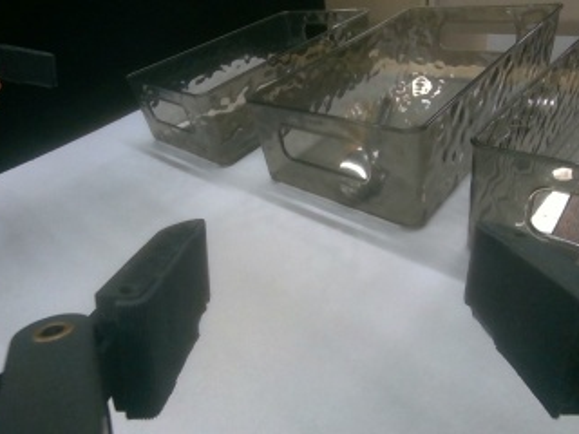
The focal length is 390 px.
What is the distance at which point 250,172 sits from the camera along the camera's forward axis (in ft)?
1.234

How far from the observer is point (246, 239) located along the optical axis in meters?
0.298

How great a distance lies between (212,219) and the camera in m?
0.329

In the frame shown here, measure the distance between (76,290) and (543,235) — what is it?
0.306 meters

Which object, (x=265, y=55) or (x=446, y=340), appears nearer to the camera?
(x=446, y=340)

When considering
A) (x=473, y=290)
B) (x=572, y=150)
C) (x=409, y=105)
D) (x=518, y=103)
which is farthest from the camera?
(x=409, y=105)

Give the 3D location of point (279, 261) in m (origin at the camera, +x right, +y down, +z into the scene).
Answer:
(-0.007, 0.031, 0.273)

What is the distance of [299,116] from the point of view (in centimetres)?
27.5

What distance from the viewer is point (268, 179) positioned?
1.182 ft

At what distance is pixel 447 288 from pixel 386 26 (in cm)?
31.1

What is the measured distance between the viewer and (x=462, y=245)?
248 mm

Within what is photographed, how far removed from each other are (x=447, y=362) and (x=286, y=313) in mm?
92

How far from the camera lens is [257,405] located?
7.66 inches

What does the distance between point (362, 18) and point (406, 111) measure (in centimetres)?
14.3

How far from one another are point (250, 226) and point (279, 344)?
0.368ft

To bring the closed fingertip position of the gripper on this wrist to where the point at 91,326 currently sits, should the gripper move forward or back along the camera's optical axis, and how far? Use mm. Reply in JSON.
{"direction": "back", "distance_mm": 47}

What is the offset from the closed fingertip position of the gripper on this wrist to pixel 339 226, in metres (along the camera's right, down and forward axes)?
(0.024, 0.001, 0.175)

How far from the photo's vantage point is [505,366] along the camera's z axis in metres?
0.183

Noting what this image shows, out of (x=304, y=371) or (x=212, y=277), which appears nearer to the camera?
(x=304, y=371)

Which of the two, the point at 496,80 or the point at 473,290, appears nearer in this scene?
the point at 473,290

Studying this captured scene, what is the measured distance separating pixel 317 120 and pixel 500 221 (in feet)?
0.424

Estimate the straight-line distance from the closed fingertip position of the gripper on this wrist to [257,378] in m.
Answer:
0.126

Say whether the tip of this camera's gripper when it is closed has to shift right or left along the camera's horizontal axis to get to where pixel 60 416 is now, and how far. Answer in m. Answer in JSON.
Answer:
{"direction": "left", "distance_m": 0.039}

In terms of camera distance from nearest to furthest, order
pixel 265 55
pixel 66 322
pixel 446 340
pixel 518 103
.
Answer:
pixel 66 322, pixel 446 340, pixel 518 103, pixel 265 55

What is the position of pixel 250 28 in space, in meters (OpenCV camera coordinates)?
(-0.052, -0.256, 0.532)

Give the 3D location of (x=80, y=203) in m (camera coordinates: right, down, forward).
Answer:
(-0.208, -0.014, 0.398)

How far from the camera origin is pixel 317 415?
0.606 ft
